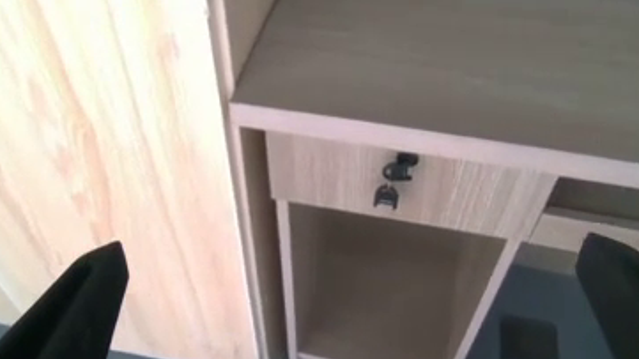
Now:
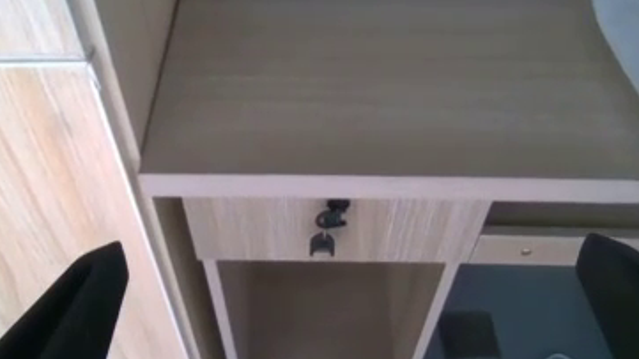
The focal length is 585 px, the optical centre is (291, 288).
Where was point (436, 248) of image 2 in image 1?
[497, 221]
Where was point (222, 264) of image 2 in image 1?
[293, 207]
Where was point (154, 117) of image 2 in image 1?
[254, 56]
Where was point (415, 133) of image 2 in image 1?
[492, 101]
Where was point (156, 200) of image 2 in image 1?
[242, 130]
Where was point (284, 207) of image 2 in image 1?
[356, 155]
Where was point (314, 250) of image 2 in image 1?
[377, 202]
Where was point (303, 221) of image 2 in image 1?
[372, 171]
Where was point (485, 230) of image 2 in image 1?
[548, 209]
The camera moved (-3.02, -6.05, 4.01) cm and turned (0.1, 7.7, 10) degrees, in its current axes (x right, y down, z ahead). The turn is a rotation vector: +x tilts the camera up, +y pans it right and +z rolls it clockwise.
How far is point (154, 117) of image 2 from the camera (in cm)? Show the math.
Same point in image 1: (254, 56)
Lens distortion: small
With the camera's turn undone = (254, 56) rotated by (-0.1, -7.7, -10) degrees = (133, 69)
Disparity in y = 69 - 117 = -48 px
Pixels from centre = 69 - 288 = -219 px
Depth = (focal length · move down - pixels from centre · move ahead) / disparity = (585 · (-6.05) - (-219) · 4.01) / (-48) = (-3539.25 - (-878.19)) / (-48) = -2661.06 / (-48) = 55.4 cm
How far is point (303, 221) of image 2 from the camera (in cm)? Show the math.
Same point in image 1: (372, 171)
Lens distortion: small
With the camera's turn undone = (372, 171) rotated by (-0.1, -7.7, -10) degrees = (272, 168)
Disparity in y = 168 - 221 = -53 px
Pixels from centre = 168 - 288 = -120 px
Depth = (focal length · move down - pixels from centre · move ahead) / disparity = (585 · (-6.05) - (-120) · 4.01) / (-53) = (-3539.25 - (-481.2)) / (-53) = -3058.05 / (-53) = 57.7 cm
